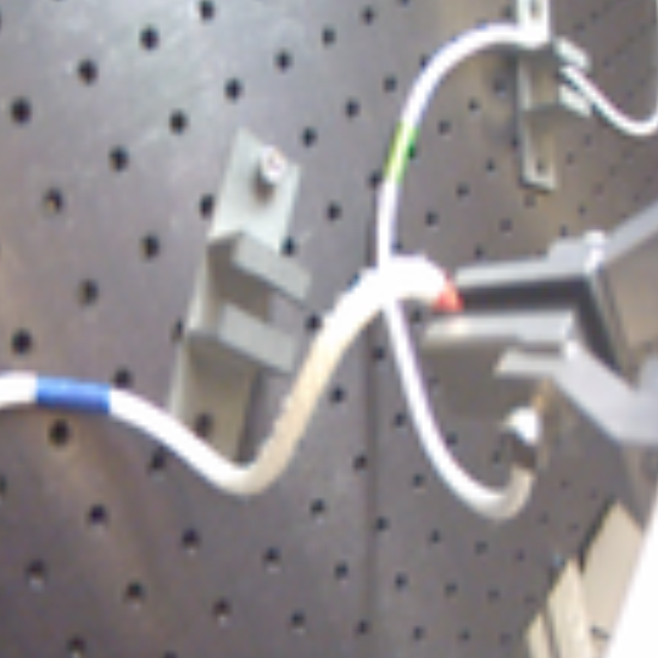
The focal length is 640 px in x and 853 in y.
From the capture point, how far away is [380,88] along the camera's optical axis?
0.879ft

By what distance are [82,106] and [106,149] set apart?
0.044ft

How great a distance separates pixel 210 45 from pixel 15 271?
0.092 m

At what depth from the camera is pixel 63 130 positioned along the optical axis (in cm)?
18.9

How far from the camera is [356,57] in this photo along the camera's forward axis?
0.260 m

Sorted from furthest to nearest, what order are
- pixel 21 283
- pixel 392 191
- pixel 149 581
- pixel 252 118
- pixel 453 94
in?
pixel 453 94
pixel 392 191
pixel 252 118
pixel 149 581
pixel 21 283

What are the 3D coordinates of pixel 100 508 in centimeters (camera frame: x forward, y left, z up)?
(21.0, 7.9, -4.7)

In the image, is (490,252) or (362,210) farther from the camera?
(490,252)

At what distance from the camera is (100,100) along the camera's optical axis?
19.6cm

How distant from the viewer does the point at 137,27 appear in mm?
203

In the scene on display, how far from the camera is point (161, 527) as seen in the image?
0.687 ft

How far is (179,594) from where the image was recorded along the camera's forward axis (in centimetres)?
21.3

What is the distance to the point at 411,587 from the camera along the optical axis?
28.0cm

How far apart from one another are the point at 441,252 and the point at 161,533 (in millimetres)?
156

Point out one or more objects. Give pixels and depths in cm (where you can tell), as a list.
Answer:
- counter [106, 130]: 19.8 cm
- cable [289, 435]

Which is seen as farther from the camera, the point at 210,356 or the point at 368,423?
the point at 368,423

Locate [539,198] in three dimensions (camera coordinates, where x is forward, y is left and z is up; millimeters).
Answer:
(337, -115, 54)

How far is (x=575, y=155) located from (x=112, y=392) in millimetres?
289
